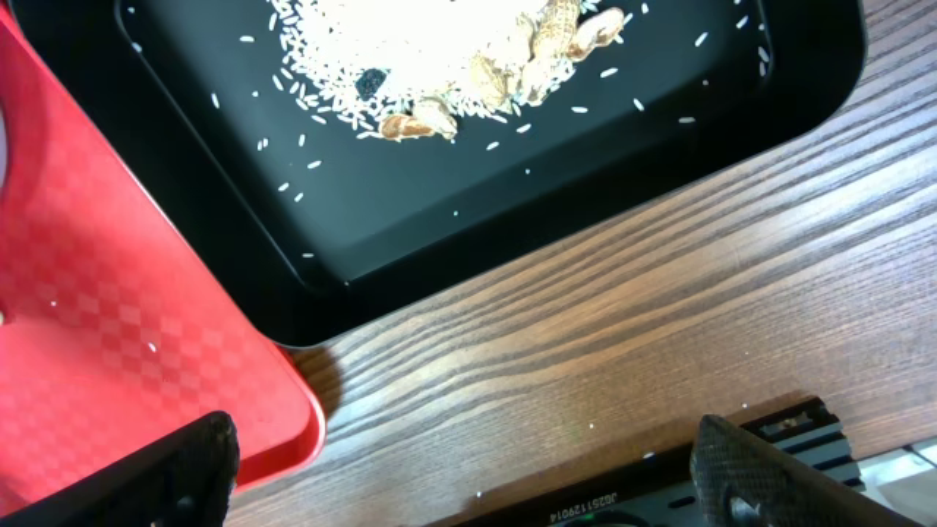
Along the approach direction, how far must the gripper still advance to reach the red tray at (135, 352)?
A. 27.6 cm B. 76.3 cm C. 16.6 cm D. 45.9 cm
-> C. 16.6 cm
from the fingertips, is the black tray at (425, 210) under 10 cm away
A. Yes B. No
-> B. No
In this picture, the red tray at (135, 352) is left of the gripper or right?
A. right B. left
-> B. left
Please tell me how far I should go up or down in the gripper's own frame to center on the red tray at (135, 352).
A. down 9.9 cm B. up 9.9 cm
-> A. down 9.9 cm
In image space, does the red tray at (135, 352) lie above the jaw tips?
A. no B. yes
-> B. yes
